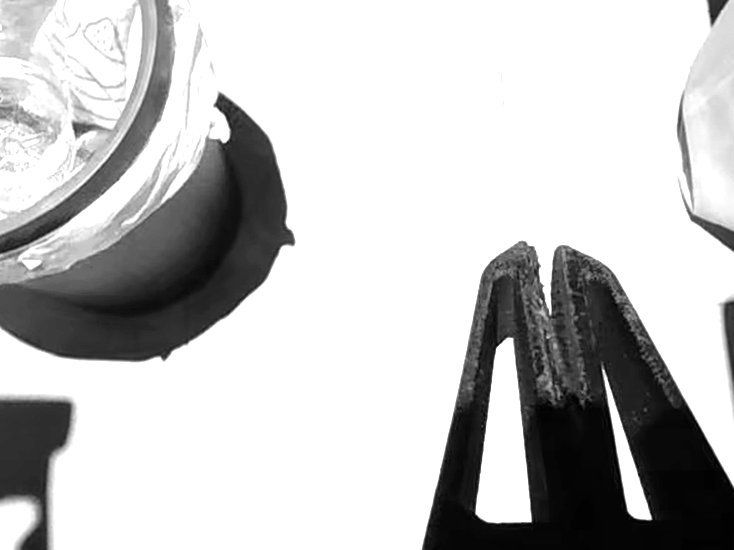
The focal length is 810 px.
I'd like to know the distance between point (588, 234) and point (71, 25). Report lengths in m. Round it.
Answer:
0.44
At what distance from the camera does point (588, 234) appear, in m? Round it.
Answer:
0.72
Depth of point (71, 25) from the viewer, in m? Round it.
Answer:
0.58
